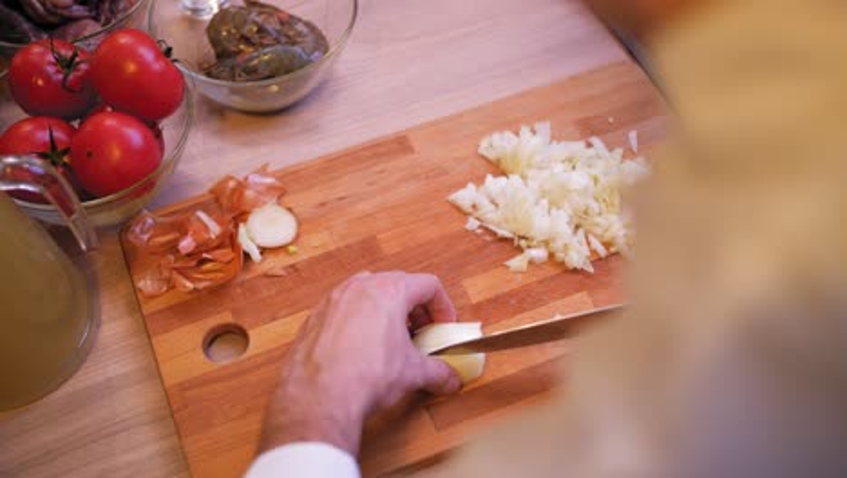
I'd like the distance from the camera to the knife at (529, 334). (Unit: millimetres) Tell me briefly.
=> Somewhere near 871 mm.
I'd like the distance from the camera to the tomato at (136, 75). (Unit: millimetres) Tell me briefly.
=> Somewhere near 927 mm.
I'd like the distance from the camera to pixel (379, 131). (Unit: millimetres) Tell me briefly.
=> Somewhere near 1021 mm.
I'd like the distance from the camera to pixel (724, 125). (Unit: millimetres) Tell me briefly.
=> Somewhere near 530 mm.
I'd like the distance from the camera to pixel (218, 258). (Unit: millimetres) Tell me briefly.
=> Somewhere near 931 mm.
I'd like the distance from the camera to pixel (594, 256). (Unit: millimetres) Tell me briefly.
=> Somewhere near 943 mm.
